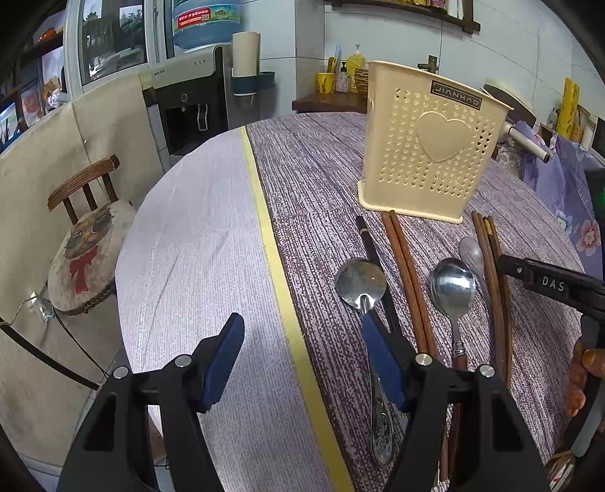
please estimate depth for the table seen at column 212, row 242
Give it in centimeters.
20.5 centimeters
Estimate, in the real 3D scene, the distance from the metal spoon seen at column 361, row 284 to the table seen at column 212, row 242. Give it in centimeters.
13.7 centimeters
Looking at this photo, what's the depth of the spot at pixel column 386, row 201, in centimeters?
23.1 centimeters
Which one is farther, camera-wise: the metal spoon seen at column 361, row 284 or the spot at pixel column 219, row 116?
The spot at pixel column 219, row 116
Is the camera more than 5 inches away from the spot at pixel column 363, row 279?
Yes
